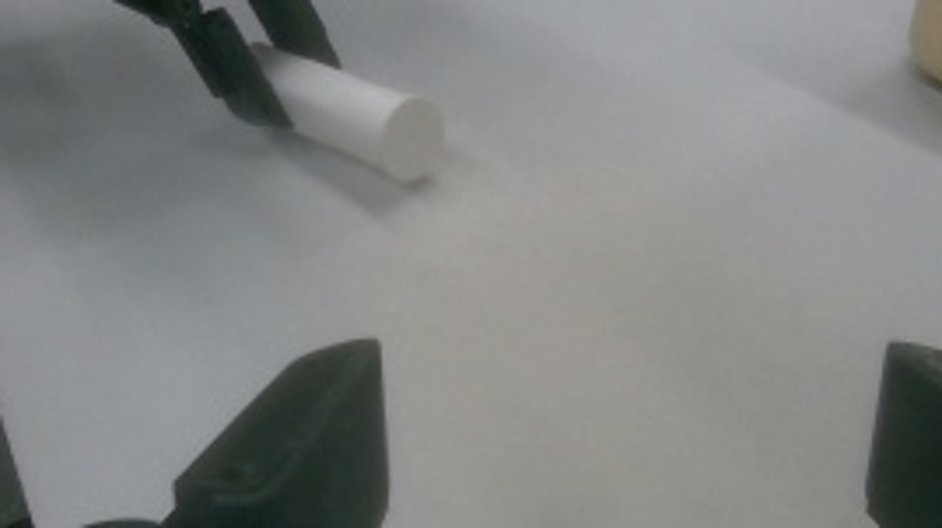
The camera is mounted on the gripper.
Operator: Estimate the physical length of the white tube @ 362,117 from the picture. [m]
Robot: Maybe 0.058m.
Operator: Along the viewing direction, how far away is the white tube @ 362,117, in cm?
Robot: I'd estimate 24.0cm.
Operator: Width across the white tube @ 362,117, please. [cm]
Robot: Somewhere near 2.4cm.
